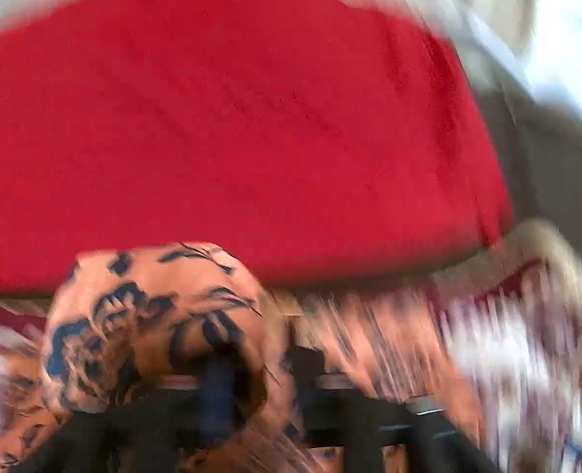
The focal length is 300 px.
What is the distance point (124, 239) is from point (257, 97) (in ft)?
0.884

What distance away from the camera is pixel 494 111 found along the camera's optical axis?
582 mm

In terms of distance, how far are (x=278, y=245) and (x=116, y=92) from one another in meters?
0.323

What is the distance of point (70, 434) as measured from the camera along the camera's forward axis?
0.047m

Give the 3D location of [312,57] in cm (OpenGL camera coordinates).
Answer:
(4.1, 27.7, -40.9)

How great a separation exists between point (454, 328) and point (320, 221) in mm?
253

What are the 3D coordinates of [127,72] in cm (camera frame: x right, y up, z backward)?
(-23.0, 24.5, -34.4)

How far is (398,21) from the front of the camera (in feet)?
1.404

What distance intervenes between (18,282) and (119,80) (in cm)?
33.5

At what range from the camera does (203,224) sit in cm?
38.0

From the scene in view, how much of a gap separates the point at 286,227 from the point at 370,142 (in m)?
0.190

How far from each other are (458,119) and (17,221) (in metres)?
0.748

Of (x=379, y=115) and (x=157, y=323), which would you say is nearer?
(x=157, y=323)

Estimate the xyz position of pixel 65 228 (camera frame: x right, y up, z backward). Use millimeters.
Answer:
(-304, 14, -326)

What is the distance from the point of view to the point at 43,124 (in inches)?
12.20

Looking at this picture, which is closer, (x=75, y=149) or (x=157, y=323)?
(x=157, y=323)

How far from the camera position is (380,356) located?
0.278m

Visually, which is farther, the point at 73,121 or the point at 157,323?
the point at 73,121

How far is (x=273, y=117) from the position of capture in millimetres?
403

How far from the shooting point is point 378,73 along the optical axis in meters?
0.437

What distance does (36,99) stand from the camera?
303 mm
